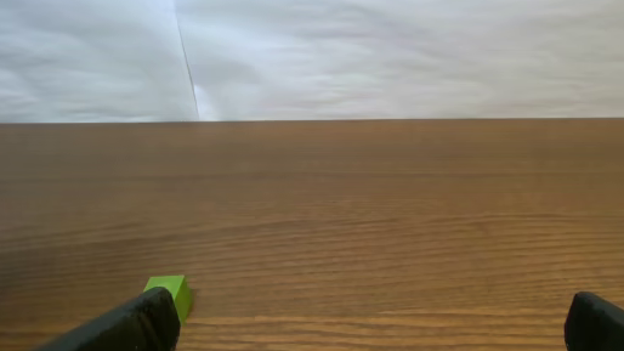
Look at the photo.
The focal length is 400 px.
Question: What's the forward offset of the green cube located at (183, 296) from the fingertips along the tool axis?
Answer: It's 131 millimetres.

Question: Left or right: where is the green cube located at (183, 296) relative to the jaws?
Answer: Left.

